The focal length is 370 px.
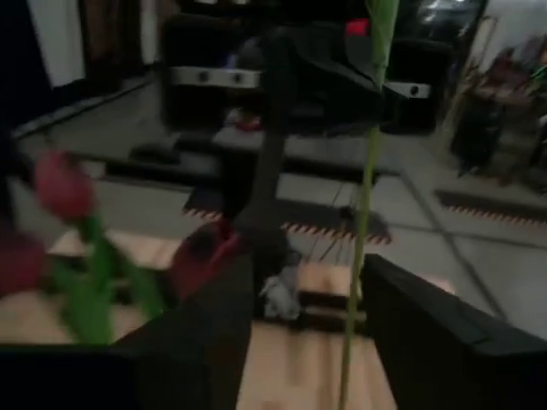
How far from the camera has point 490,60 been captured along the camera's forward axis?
14.550 feet

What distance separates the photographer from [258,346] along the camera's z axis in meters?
0.53

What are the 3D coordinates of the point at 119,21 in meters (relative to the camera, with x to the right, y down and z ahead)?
(-1.715, -2.043, 4.089)

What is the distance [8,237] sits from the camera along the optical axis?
188mm

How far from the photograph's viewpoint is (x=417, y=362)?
0.07 metres

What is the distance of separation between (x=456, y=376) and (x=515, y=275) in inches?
110.82

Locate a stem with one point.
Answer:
(360, 216)

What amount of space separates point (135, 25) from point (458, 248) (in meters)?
4.20

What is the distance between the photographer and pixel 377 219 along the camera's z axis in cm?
279.3

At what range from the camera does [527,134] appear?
419.9cm

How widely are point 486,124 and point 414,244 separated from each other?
2.43m

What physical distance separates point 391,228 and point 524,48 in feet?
10.74

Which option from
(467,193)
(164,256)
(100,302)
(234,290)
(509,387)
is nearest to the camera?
(509,387)

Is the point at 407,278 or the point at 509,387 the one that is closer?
the point at 509,387

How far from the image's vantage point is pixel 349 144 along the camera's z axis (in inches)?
39.30

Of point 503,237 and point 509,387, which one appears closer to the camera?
point 509,387

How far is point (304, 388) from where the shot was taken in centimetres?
47.5

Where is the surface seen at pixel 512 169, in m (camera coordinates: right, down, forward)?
(2.670, -0.402, 4.091)
